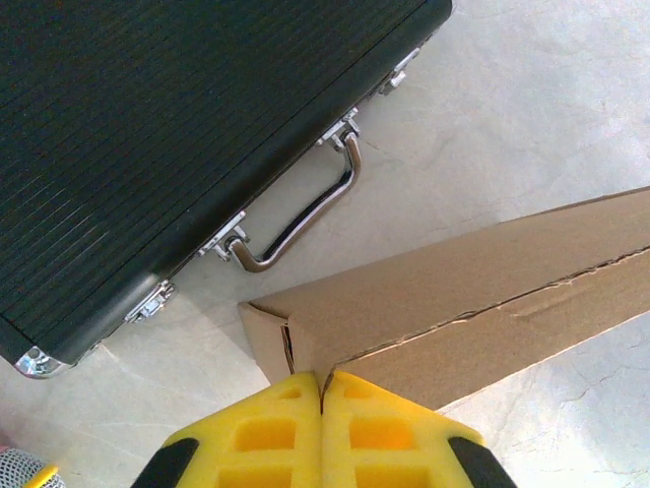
Along the approach direction, how far must the gripper still advance to reach the black case at (154, 114)?
11.7 cm

Camera view: the cardboard at (437, 320) left or right of the gripper?
right

side-to-side offset of the black case at (154, 114) from fingertips
left: 7.4 cm

Which way is the metal handle at (251, 263) from the gripper, left or right?
left

What's the remaining forward stroke to the cardboard at (437, 320)?
2.5 cm

If the end effector travels 6 cm straight along where it's pointed, does it stop short of the metal handle at (251, 263)? Answer yes or no.
yes

